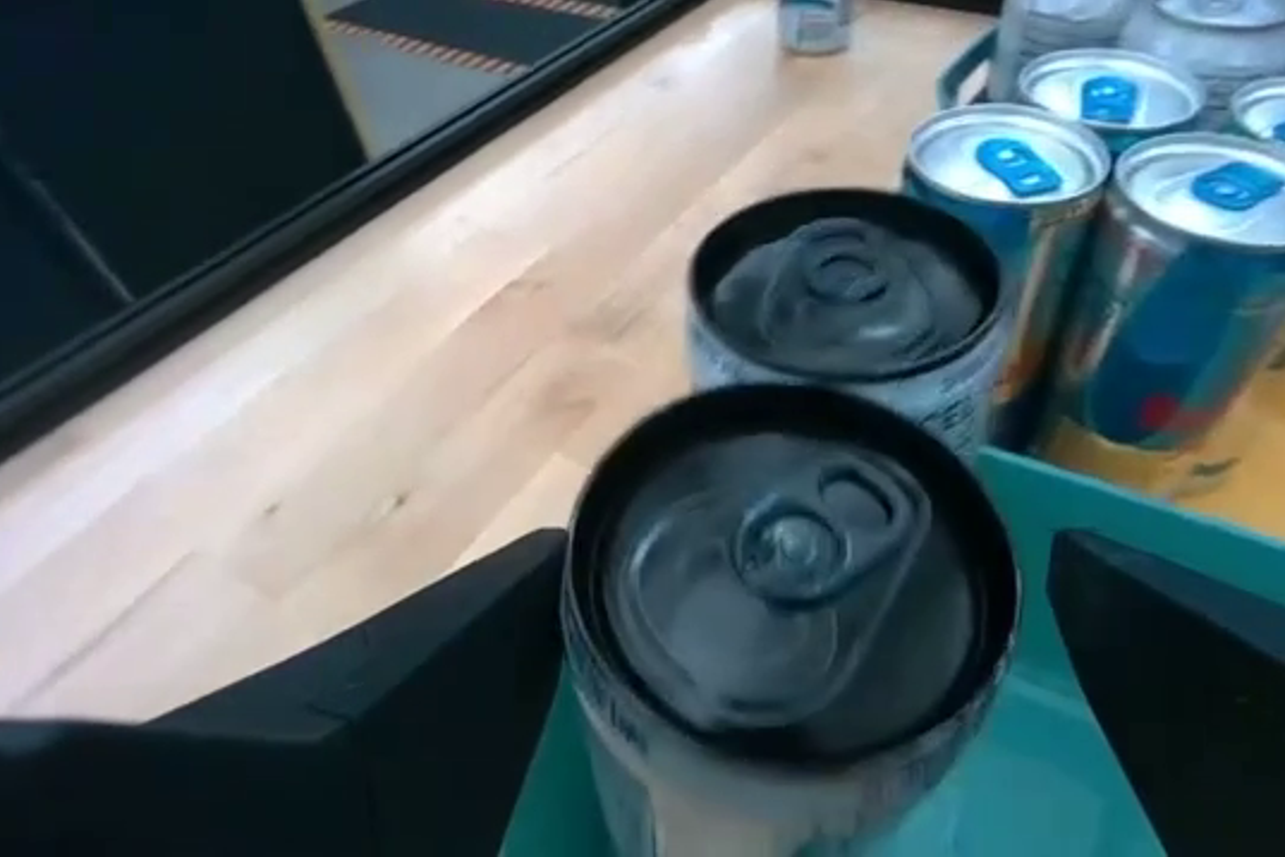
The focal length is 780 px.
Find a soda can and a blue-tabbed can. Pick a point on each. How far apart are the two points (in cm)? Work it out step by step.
Soda can: pixel (1008, 163), depth ≈ 19.9 cm
Blue-tabbed can: pixel (1226, 211), depth ≈ 18.1 cm
Gap in the image plane ≈ 4.9 cm
Depth gap = 19.9 − 18.1 = 1.8 cm
Straight-line distance = √(gap in the image plane² + depth gap²) = √(4.9² + 1.8²) = 5.2 cm
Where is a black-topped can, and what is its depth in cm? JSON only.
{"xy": [788, 305], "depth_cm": 13.5}
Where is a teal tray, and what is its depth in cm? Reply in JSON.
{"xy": [1039, 760], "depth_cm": 22.4}
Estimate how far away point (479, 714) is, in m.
0.079
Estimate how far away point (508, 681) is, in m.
0.085
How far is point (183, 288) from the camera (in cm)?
37.6
